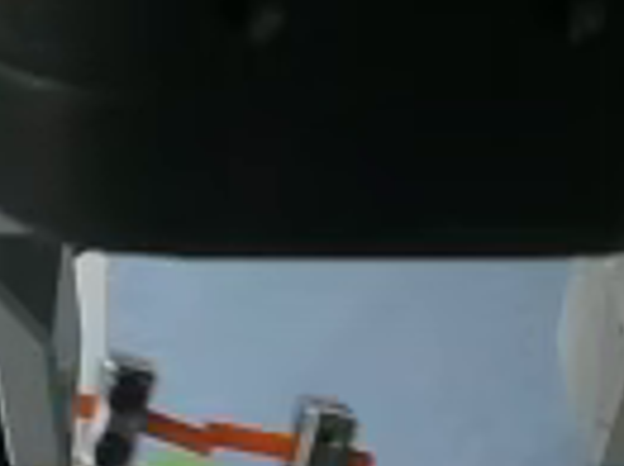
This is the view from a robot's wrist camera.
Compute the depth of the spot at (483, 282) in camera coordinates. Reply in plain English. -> 101.0 centimetres from the camera.
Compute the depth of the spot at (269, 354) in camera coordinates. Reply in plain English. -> 87.4 centimetres from the camera.
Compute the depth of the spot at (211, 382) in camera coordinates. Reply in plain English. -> 82.7 centimetres from the camera.
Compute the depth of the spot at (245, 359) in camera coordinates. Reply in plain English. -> 86.4 centimetres from the camera.
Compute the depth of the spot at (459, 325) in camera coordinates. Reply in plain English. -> 94.4 centimetres from the camera.
